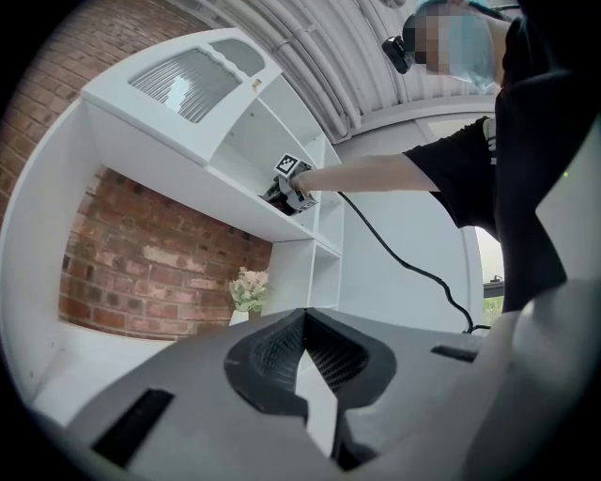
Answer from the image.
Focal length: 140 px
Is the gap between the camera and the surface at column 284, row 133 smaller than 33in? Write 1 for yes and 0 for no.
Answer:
1
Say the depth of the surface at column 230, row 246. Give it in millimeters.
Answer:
568mm.
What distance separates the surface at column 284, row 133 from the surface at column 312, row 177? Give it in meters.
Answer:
0.258m.
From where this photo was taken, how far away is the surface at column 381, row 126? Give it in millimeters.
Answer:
1196mm.
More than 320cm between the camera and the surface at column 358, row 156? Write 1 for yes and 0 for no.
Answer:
0
